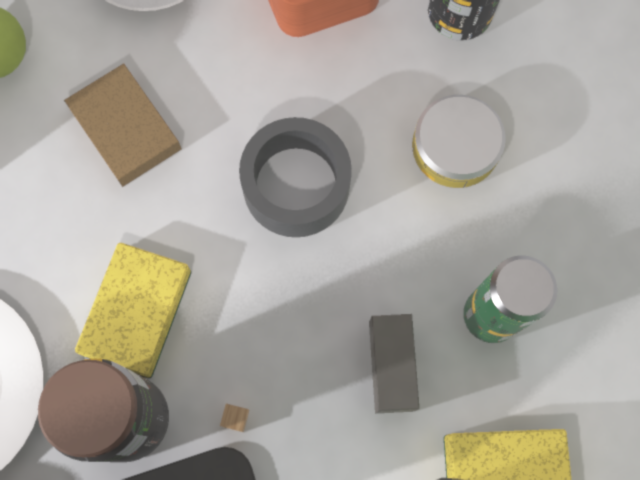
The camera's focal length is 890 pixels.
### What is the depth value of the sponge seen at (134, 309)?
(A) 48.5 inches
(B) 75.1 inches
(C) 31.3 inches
(C)

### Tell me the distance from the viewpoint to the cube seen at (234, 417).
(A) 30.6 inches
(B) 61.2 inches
(A)

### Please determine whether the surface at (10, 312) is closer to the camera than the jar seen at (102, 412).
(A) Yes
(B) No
(B)

